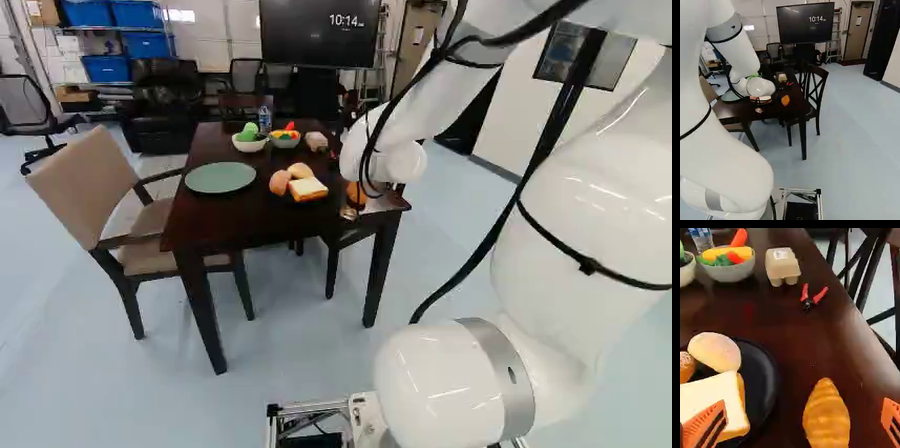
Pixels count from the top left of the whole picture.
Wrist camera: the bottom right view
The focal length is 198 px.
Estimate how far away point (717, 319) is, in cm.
49.8
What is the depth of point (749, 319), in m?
0.497
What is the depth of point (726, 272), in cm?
57.3
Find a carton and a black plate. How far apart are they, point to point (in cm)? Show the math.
Carton: at (781, 265), depth ~ 56.2 cm
Black plate: at (768, 379), depth ~ 36.3 cm
Gap in the image plane ~ 31.0 cm
Depth gap = 56.2 - 36.3 = 19.9 cm
Straight-line distance = sqrt(gap in the image plane**2 + depth gap**2) = sqrt(31.0**2 + 19.9**2) = 36.8 cm
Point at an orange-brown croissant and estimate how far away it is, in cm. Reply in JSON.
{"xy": [826, 425], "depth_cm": 26.9}
